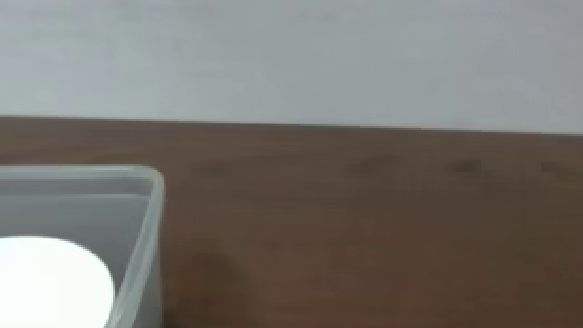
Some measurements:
(1) how far away is the spot at pixel (576, 131) from the camera in this shot
Solution: Approximately 601 mm
(2) The spot at pixel (23, 174) is how far from the camera?
Solution: Approximately 322 mm
(3) Tell me the distance from the viewpoint to the spot at pixel (536, 100).
Solution: Approximately 591 mm
